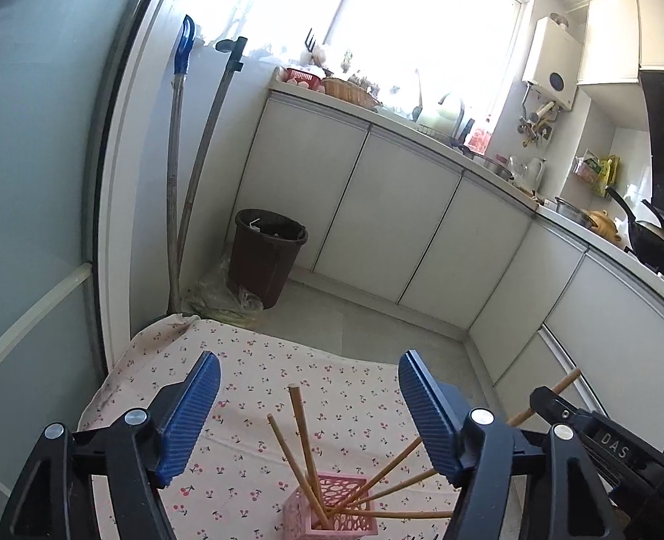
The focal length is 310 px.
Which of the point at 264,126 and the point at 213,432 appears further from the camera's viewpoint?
the point at 264,126

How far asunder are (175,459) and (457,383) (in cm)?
127.1

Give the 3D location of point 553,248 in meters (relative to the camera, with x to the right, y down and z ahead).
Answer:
(0.862, -0.089, 0.957)

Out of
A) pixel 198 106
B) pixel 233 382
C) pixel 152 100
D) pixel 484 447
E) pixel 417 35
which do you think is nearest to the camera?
pixel 484 447

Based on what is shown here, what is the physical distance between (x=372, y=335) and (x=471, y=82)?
1.557 metres

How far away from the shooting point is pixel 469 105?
1.404 metres

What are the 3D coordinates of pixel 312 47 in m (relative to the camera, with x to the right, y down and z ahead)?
(-0.075, -1.125, 1.243)

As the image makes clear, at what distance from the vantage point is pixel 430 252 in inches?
48.31

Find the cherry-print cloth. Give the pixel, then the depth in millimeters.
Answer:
[237,352], 511 millimeters

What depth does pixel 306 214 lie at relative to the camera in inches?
46.89

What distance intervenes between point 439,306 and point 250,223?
2.935ft

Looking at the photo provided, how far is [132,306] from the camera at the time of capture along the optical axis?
57.1 cm

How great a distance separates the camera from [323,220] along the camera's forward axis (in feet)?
3.924

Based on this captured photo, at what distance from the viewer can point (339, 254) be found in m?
1.257

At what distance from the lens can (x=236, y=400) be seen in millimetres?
419

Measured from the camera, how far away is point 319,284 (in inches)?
52.13

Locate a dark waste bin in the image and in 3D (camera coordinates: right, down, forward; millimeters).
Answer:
[266, 252], at (-207, -56, 958)

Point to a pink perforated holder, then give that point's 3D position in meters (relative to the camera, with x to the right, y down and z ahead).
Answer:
(331, 513), at (0.004, 0.257, 0.248)

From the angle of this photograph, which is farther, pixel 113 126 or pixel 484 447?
pixel 113 126

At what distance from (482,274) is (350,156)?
0.765 meters
